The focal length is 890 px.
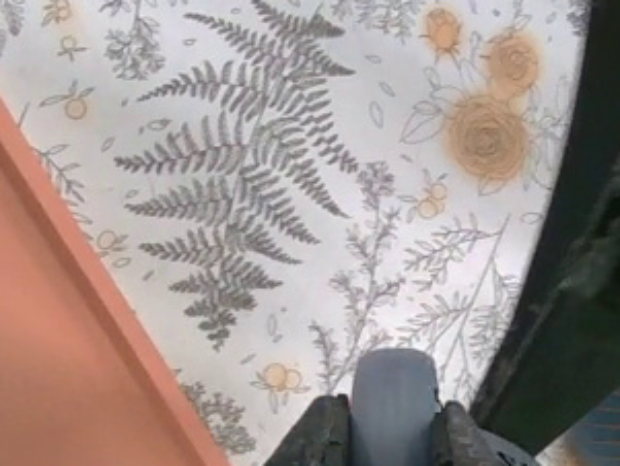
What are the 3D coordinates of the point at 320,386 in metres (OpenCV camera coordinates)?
(0.005, 0.069, 0.392)

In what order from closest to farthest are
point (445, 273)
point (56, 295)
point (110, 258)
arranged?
point (56, 295), point (110, 258), point (445, 273)

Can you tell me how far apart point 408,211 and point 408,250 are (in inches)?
0.72

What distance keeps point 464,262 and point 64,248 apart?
0.593ft

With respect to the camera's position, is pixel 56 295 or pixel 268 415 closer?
pixel 56 295

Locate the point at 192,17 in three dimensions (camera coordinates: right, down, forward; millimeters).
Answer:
(-50, -93, 402)

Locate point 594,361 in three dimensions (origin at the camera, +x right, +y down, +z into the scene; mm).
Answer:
(64, 29, 191)

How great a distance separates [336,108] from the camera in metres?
0.413

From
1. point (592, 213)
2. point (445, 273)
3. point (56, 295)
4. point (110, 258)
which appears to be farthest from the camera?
point (445, 273)

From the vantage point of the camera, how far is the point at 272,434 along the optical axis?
1.260 ft

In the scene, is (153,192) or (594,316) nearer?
(594,316)

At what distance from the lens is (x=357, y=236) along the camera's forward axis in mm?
406

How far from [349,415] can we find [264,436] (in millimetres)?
262

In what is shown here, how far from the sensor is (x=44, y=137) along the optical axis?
1.246 feet

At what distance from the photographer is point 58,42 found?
1.269 feet

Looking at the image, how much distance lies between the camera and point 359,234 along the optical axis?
407mm

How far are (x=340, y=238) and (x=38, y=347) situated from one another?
13.7 cm

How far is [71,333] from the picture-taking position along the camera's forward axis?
355 millimetres

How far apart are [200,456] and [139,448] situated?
0.030 metres

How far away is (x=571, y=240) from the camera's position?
0.564 feet

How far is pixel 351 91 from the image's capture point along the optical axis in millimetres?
415

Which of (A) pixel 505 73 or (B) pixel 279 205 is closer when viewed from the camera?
(B) pixel 279 205

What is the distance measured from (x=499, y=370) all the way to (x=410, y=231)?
0.236 m
